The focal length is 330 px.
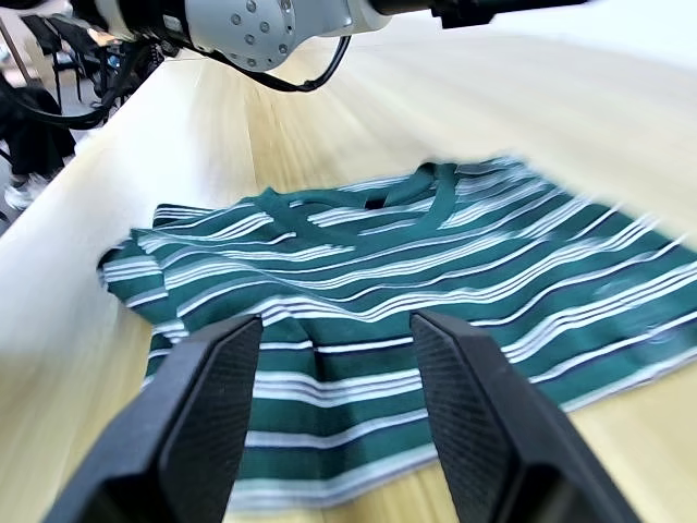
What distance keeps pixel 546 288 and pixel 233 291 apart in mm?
160

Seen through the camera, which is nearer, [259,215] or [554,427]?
[554,427]

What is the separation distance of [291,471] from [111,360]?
4.42 inches

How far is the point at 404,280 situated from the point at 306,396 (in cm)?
8.8

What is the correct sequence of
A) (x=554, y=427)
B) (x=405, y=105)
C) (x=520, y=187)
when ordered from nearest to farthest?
1. (x=554, y=427)
2. (x=520, y=187)
3. (x=405, y=105)

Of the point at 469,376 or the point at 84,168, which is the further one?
the point at 84,168

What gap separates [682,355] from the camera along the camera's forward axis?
0.147m

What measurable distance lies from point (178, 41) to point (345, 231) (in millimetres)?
177

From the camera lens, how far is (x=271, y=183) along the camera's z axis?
11.60 inches

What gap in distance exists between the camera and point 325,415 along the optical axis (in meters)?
0.132

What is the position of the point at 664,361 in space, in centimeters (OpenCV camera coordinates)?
(14.2, 3.6, 14.6)

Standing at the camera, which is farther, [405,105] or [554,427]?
[405,105]

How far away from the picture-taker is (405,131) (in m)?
0.373

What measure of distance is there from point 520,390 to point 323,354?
0.096 meters

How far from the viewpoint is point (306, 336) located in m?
0.147

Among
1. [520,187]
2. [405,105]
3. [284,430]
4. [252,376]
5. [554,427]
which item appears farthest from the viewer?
[405,105]

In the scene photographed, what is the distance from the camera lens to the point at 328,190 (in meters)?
0.263

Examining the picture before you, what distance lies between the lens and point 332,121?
16.06 inches

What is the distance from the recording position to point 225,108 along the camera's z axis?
1.490 feet

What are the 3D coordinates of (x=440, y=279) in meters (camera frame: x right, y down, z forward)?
(0.053, -0.001, 0.188)

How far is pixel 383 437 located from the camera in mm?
129

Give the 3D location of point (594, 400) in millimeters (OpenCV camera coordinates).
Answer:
(103, 50, 138)

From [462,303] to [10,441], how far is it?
21.5 cm
